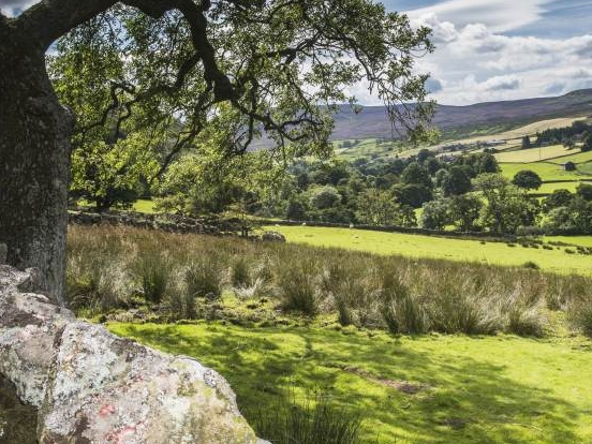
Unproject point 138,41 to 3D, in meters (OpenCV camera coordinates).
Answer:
(-3.00, -3.48, 10.69)

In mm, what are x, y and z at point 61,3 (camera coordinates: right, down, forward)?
(-2711, -2547, 6509)

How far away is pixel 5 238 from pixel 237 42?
6.89 meters

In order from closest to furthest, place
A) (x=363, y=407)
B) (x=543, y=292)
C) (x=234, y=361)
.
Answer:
1. (x=363, y=407)
2. (x=234, y=361)
3. (x=543, y=292)

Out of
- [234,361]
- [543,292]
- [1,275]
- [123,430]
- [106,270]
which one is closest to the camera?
[123,430]

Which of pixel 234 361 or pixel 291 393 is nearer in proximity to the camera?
pixel 291 393

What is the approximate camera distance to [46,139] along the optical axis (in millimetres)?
6166

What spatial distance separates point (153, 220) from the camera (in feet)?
87.0

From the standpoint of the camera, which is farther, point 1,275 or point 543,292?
point 543,292

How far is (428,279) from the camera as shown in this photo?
12159 millimetres

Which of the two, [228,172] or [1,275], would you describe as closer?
[1,275]

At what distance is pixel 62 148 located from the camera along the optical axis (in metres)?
6.29

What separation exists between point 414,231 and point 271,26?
4276 cm

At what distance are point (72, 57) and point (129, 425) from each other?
10.2 meters

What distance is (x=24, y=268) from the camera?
5.94m

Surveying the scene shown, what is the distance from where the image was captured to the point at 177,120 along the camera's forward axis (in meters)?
11.7

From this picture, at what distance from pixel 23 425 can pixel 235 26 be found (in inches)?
395

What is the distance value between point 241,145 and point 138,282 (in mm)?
3615

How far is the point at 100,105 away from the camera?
409 inches

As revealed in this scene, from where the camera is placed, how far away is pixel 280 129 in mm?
11285

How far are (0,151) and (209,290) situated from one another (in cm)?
584

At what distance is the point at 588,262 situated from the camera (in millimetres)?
30461

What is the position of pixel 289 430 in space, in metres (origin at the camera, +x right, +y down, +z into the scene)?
(-0.04, 1.41, 3.92)
